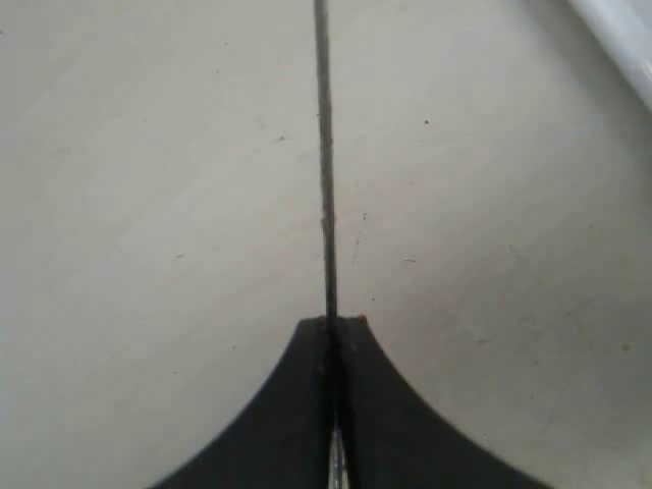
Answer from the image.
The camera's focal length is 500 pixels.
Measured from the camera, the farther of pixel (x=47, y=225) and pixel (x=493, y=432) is pixel (x=47, y=225).
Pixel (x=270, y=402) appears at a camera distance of 8cm.
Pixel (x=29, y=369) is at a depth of 29cm.
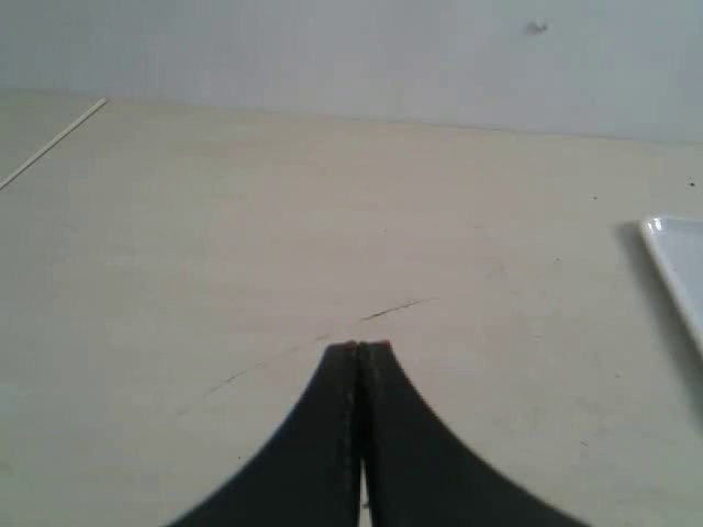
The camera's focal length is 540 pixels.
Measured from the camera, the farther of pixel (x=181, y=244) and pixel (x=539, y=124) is pixel (x=539, y=124).
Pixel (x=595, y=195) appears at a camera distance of 55cm.
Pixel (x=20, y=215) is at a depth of 47cm.
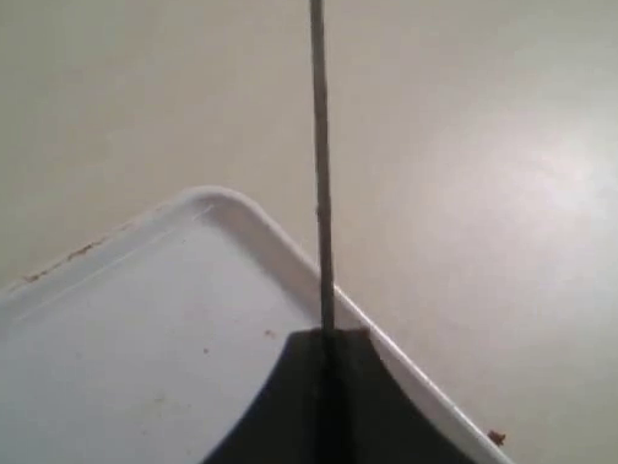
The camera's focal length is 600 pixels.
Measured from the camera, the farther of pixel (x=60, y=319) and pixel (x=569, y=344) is pixel (x=569, y=344).
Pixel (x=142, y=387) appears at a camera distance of 26cm.
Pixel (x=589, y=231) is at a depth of 41cm.
